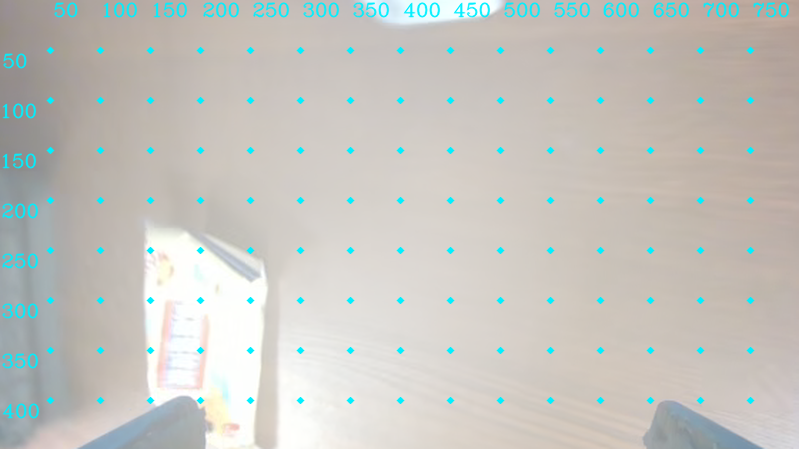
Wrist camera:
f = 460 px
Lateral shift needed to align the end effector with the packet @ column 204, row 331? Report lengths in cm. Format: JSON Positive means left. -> {"left_cm": 20.5}
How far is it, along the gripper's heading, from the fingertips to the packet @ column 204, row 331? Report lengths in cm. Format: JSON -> {"estimate_cm": 28.7}
